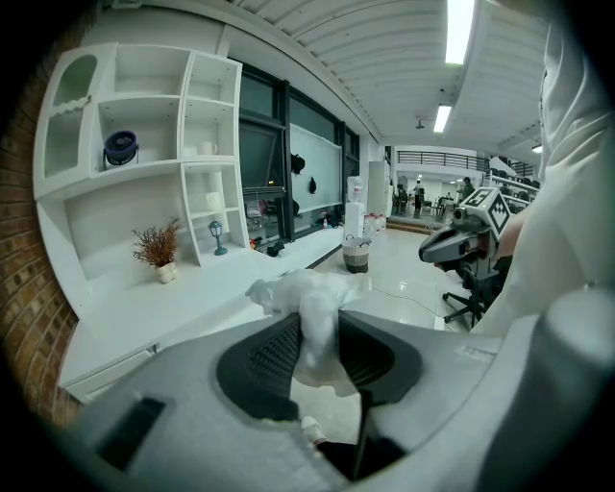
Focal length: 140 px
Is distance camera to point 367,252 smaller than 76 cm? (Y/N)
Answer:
N
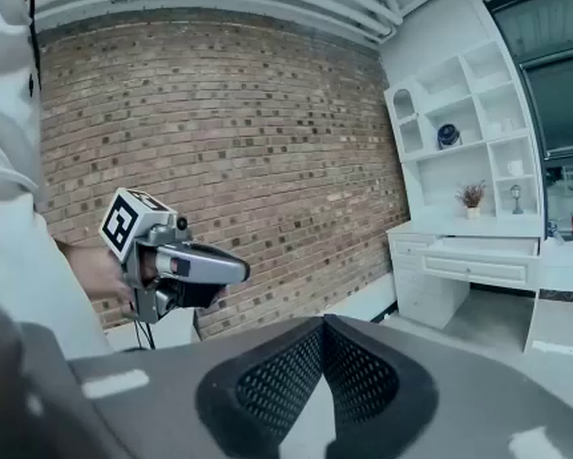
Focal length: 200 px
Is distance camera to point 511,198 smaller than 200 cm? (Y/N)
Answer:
Y
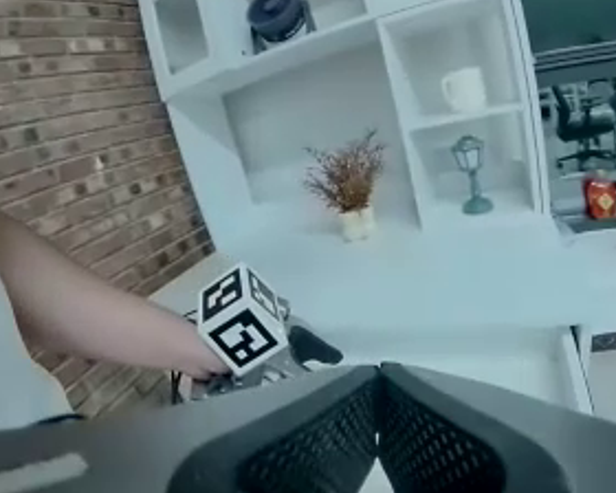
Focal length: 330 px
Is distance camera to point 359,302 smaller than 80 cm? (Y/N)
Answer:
Y
